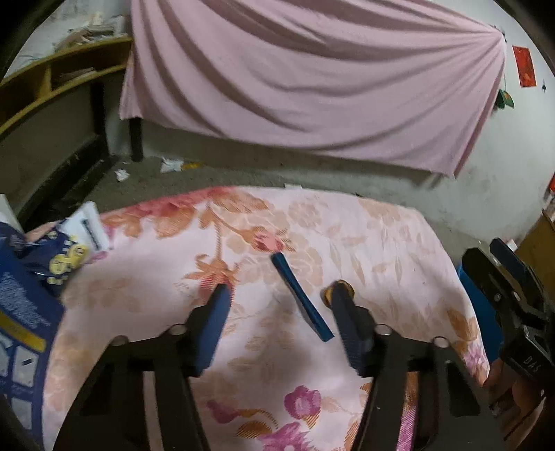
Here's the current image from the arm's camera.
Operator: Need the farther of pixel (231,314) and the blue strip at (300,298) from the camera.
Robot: The blue strip at (300,298)
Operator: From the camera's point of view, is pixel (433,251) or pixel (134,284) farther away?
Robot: Pixel (433,251)
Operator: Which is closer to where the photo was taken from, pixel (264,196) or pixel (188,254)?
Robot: Pixel (188,254)
